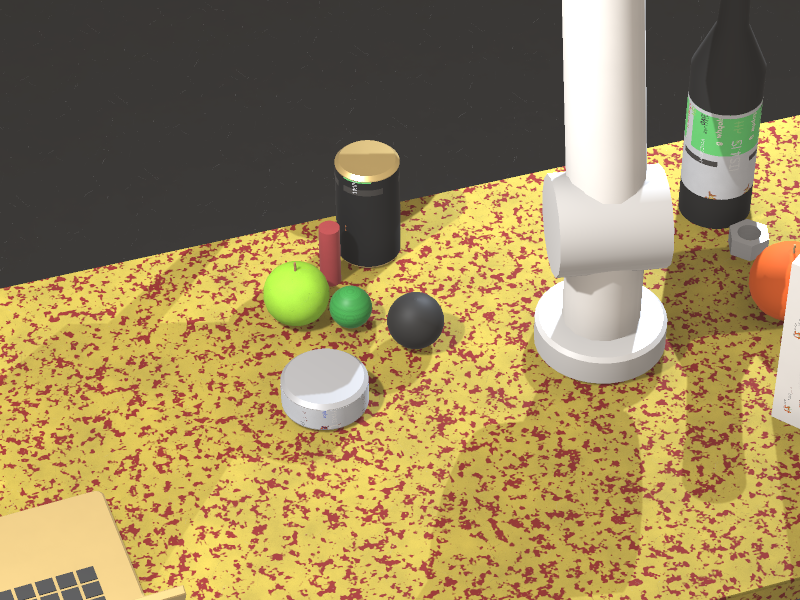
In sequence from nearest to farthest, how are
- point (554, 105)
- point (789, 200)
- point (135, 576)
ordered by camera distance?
point (135, 576), point (789, 200), point (554, 105)

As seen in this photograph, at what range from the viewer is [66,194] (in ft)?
13.227

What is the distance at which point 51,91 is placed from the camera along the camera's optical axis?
167.10 inches

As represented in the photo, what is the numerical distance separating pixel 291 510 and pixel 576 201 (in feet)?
1.284

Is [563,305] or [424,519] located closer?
[424,519]

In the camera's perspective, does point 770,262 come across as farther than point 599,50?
Yes

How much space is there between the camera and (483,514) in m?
2.219

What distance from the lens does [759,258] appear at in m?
2.389

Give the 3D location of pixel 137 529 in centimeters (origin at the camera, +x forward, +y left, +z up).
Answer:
(220.9, 24.2, -21.1)

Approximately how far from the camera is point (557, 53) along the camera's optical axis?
169.92 inches

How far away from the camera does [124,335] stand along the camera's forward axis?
2404 millimetres

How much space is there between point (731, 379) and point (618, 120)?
0.307 metres

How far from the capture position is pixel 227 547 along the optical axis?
219.2cm

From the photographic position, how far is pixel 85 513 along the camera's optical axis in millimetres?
2208

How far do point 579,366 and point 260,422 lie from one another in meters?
0.314

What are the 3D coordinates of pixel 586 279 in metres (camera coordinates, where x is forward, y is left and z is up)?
(2.295, -0.178, 0.020)

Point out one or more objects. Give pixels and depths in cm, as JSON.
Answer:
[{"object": "nut", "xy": [747, 239], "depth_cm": 250.5}, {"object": "cylinder", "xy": [330, 252], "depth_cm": 242.5}]

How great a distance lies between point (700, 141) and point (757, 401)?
11.49 inches
